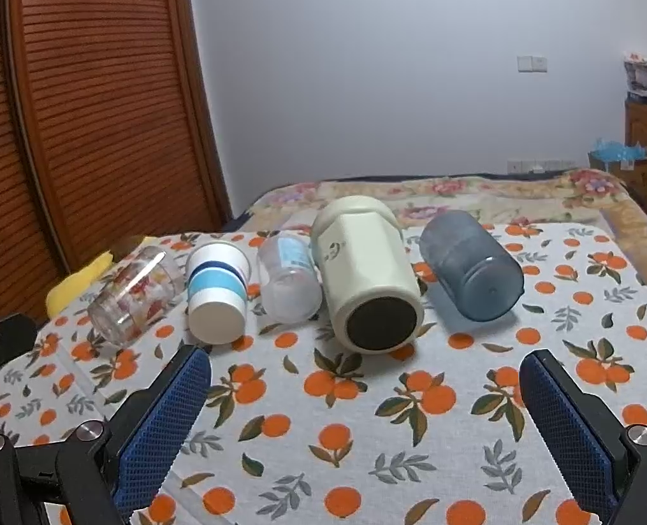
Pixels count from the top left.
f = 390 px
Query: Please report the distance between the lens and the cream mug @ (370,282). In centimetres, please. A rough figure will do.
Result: About 27 cm
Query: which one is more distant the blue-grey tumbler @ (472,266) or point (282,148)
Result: Point (282,148)
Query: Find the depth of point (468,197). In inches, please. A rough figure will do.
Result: About 49 in
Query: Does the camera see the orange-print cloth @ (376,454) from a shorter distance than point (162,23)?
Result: Yep
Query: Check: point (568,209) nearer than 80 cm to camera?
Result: Nope
